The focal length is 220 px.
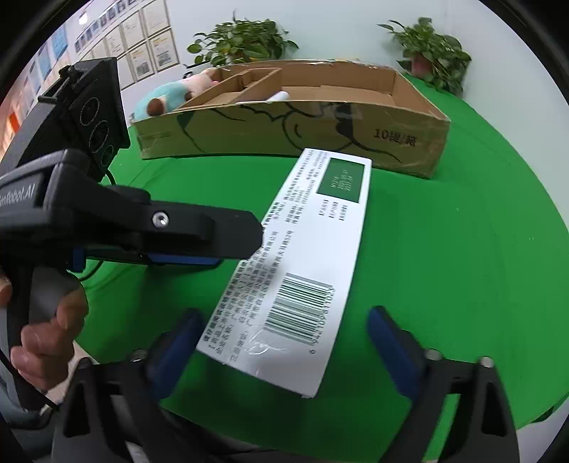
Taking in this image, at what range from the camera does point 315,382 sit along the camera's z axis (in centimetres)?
8.9

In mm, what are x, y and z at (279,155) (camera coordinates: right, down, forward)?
(-3, -105, 238)

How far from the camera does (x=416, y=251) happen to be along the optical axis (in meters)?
0.148

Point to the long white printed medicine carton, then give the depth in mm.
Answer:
(302, 264), 122 mm

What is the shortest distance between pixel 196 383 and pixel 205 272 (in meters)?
0.081

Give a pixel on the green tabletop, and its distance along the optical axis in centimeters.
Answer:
[445, 249], 14.6 centimeters

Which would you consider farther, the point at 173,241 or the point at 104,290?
the point at 104,290

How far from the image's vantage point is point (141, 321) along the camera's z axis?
0.449 ft

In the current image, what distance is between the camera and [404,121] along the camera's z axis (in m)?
0.154

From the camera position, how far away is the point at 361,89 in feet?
1.223

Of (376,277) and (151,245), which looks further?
(376,277)

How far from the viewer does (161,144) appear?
259 millimetres

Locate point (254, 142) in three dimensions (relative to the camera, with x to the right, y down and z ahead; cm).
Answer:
(-3.2, -11.9, 22.9)

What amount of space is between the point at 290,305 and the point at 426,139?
0.645 ft

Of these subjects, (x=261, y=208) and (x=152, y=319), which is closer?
(x=152, y=319)

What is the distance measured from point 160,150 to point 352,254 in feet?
1.003

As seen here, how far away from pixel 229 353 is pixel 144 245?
0.218ft

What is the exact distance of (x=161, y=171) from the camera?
259 millimetres

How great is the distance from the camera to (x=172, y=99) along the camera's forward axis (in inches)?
8.81
